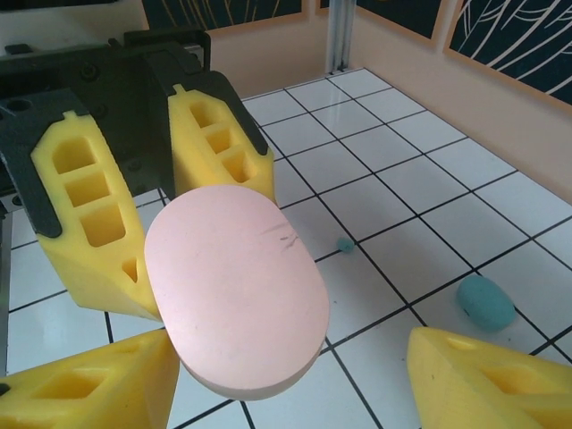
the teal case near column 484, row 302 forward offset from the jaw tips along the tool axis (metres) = 0.217
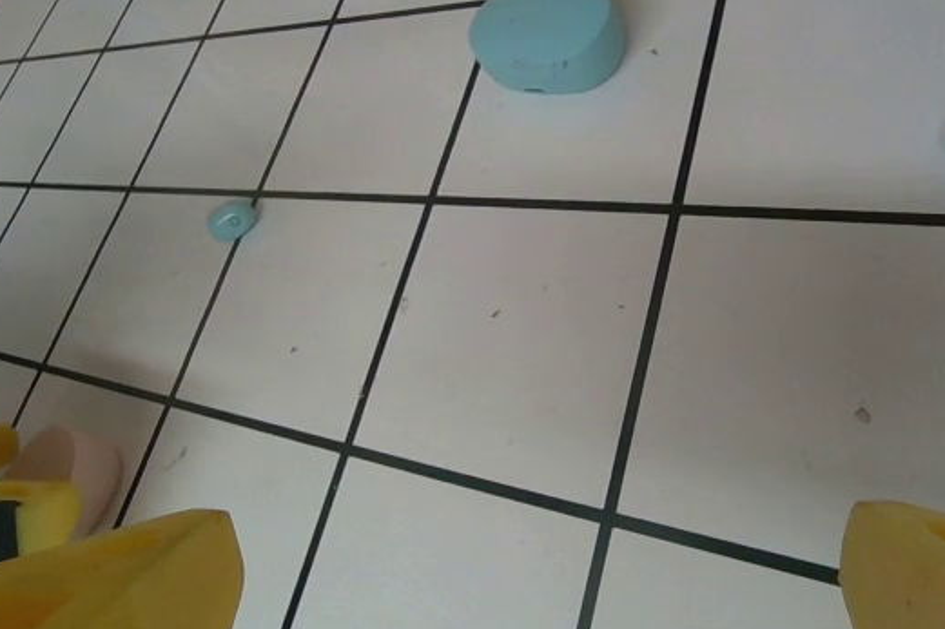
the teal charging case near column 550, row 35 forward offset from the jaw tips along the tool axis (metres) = 0.204
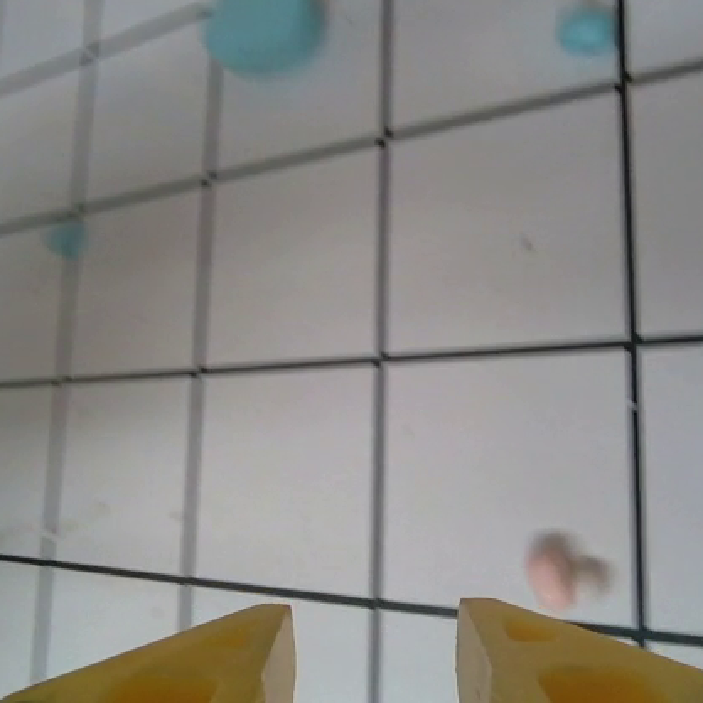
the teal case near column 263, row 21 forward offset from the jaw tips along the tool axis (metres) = 0.283
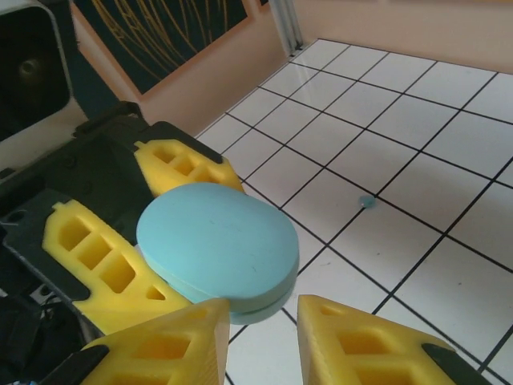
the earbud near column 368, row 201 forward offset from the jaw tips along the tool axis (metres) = 0.322
